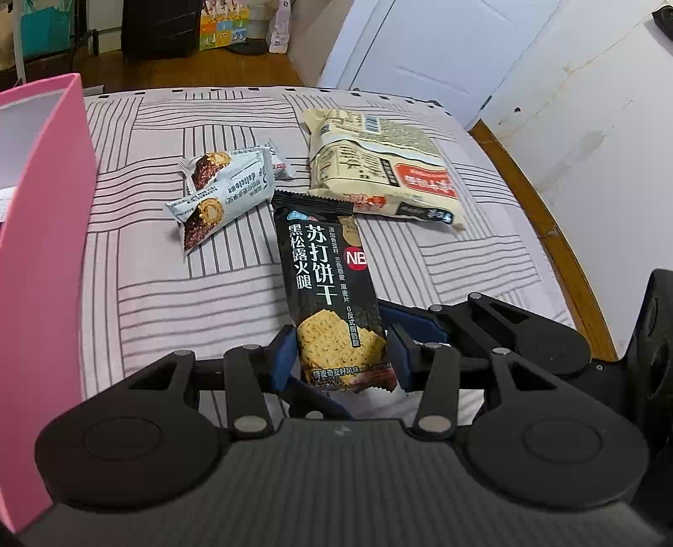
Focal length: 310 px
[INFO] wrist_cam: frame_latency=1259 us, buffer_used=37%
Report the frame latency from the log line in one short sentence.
The frame latency is 1259 us.
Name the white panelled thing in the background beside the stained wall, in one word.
Door
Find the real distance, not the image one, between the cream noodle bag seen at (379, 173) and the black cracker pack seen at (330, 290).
Around 6.0 inches.
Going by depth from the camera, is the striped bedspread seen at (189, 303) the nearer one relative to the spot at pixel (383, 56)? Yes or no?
Yes.
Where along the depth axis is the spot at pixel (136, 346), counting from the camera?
Around 6.9 inches.
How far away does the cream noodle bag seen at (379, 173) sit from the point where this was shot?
Around 11.1 inches.
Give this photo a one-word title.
Snacks
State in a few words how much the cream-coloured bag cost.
Can't tell from the photo.
